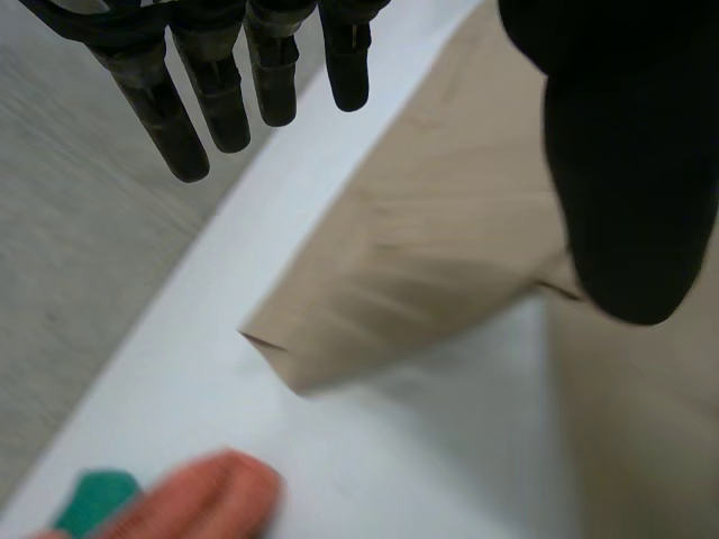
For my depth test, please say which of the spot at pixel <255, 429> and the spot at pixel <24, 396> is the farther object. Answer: the spot at pixel <24, 396>
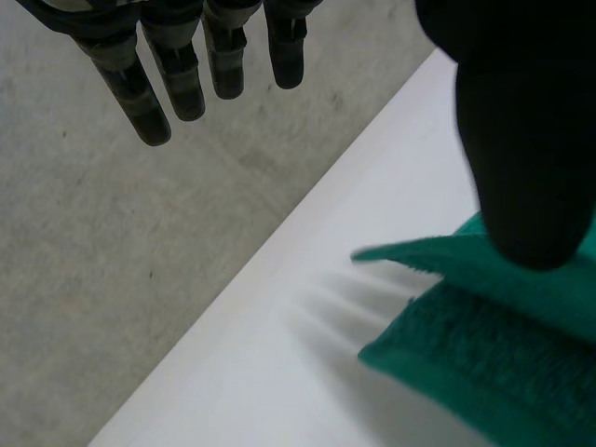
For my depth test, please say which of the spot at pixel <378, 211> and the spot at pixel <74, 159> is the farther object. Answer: the spot at pixel <74, 159>
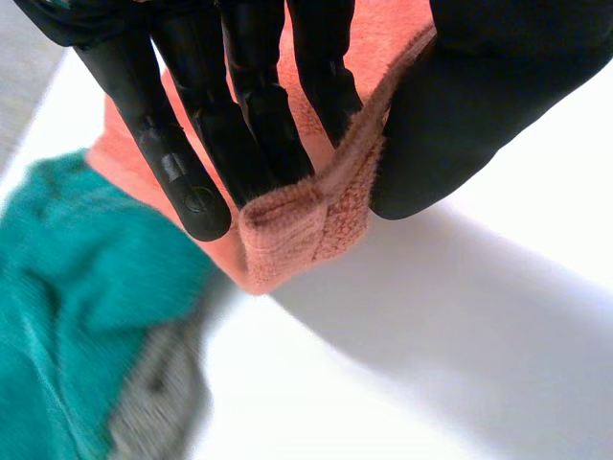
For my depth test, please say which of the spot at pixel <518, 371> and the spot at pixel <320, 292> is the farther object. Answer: the spot at pixel <320, 292>
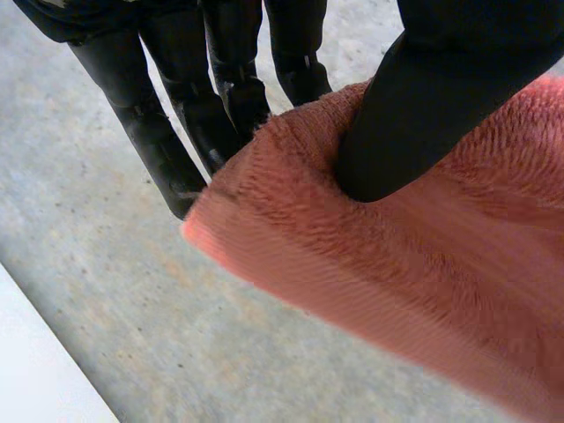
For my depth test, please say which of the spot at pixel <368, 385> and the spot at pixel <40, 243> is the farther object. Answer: the spot at pixel <40, 243>
